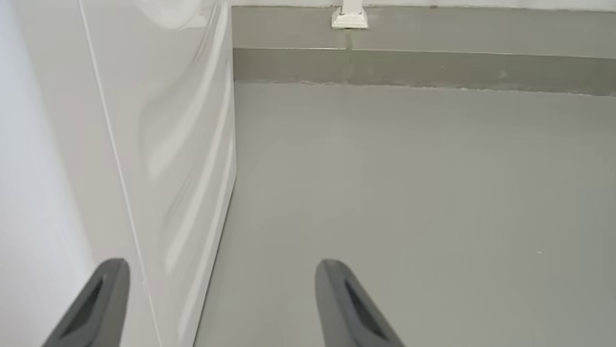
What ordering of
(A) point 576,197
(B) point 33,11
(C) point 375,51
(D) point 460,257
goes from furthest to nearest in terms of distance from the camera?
(C) point 375,51 > (A) point 576,197 > (D) point 460,257 > (B) point 33,11

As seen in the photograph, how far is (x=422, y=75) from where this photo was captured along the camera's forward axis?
1045mm

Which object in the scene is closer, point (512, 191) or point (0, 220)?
point (0, 220)

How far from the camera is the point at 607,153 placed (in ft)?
2.94

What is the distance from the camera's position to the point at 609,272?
0.66m

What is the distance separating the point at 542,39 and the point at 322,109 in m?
0.47

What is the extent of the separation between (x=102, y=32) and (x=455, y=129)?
2.607 feet

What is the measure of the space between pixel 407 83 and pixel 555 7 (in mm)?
446

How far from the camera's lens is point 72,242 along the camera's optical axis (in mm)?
217

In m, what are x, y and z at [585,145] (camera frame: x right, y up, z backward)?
(0.458, 0.042, -0.908)

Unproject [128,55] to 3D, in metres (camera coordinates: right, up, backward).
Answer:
(-0.101, 0.067, -0.261)

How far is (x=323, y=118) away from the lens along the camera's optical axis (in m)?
0.94

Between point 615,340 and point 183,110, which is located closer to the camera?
point 183,110

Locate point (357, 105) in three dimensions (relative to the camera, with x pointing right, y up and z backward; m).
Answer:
(0.089, 0.131, -0.992)

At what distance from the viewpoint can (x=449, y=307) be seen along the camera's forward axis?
1.944 feet

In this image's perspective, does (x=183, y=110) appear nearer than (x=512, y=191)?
Yes

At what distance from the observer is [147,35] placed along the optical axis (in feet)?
0.95

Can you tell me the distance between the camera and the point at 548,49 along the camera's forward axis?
1050 mm

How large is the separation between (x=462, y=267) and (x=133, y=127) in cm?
50.5

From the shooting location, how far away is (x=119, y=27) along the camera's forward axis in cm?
24.5

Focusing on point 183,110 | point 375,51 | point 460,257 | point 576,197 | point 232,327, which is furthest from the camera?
point 375,51

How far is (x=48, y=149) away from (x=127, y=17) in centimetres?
10.3

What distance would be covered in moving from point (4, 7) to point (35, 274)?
14.6 centimetres
